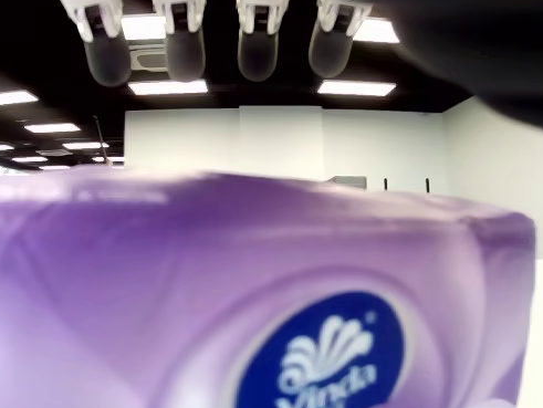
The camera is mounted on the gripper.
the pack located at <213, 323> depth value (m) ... 0.053
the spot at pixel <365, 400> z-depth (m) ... 0.063
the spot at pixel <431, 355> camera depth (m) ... 0.068
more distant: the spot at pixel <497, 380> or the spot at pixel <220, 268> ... spot at pixel <497, 380>
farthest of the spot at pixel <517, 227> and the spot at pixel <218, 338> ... spot at pixel <517, 227>
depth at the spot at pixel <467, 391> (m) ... 0.074
